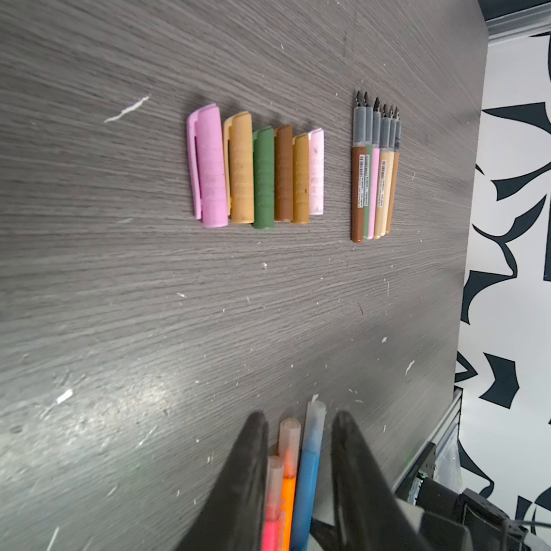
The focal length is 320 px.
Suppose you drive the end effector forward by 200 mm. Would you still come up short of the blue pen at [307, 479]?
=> no
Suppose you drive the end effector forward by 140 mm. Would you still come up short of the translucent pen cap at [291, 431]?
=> no
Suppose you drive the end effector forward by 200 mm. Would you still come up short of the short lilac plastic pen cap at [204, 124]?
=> no
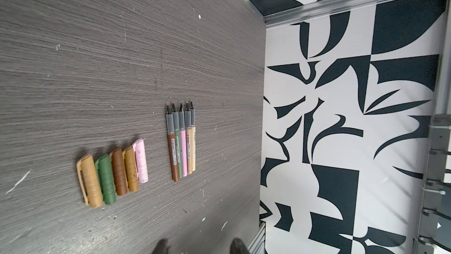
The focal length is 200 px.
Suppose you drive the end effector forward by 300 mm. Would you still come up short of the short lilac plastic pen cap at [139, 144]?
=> no
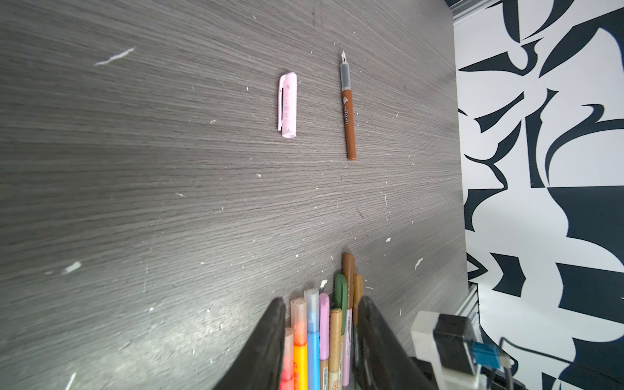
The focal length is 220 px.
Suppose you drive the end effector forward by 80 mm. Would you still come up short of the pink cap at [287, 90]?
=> yes
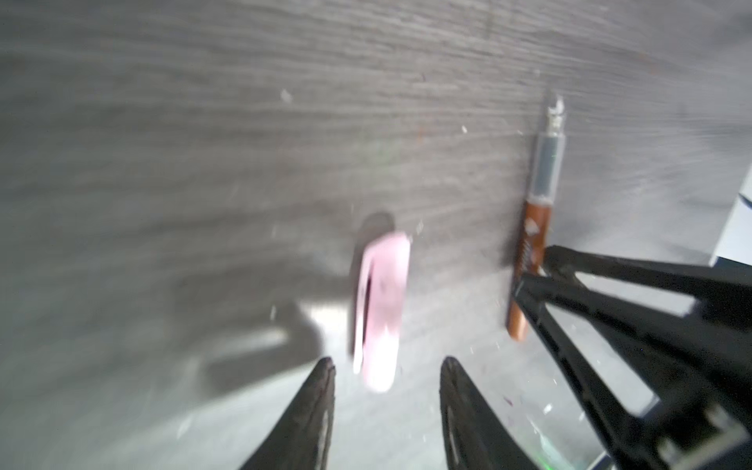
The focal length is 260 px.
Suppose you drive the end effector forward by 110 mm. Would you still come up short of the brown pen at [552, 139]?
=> no
